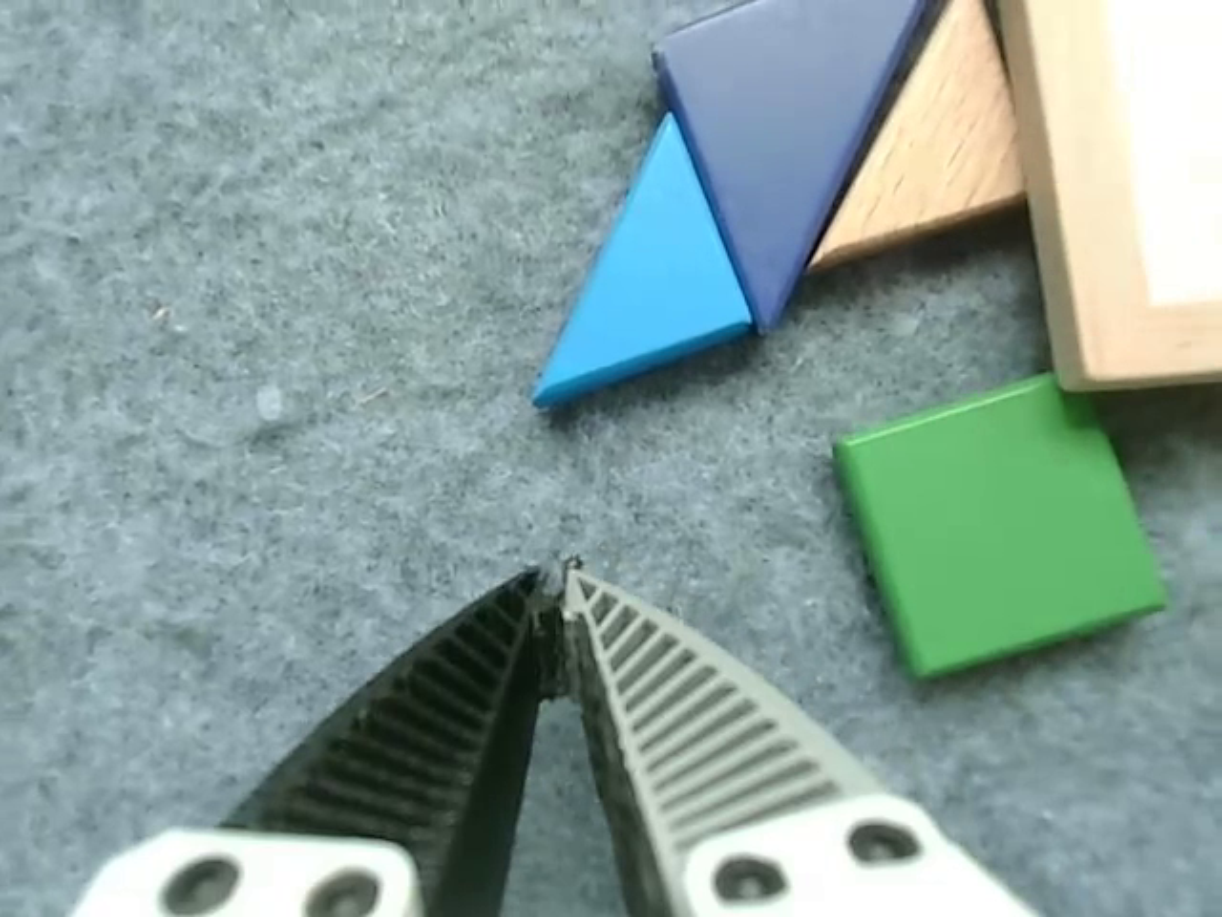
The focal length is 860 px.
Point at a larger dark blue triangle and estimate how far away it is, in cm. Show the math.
Location: (774, 85)
Opposite edges: (661, 83), (850, 168)
Apparent size = √((850 - 661)² + (168 - 83)²) = 207 px
True size ≈ 3.0 cm
Depth = focal length × true size / apparent size = 860 × 3.0 / 207 = 12.5 cm
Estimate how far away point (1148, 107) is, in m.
0.124
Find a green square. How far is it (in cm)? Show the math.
Location: (990, 501)
Opposite edges: (873, 566), (1123, 483)
Apparent size = √((1123 - 873)² + (566 - 483)²) = 263 px
True size ≈ 3.5 cm
Depth = focal length × true size / apparent size = 860 × 3.5 / 263 = 11.4 cm
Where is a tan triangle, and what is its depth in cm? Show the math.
Location: (940, 167)
Opposite edges: (883, 127), (1020, 200)
Apparent size = √((1020 - 883)² + (200 - 127)²) = 155 px
True size ≈ 2.2 cm
Depth = focal length × true size / apparent size = 860 × 2.2 / 155 = 12.2 cm
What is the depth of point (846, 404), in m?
0.131
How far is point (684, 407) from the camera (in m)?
0.133
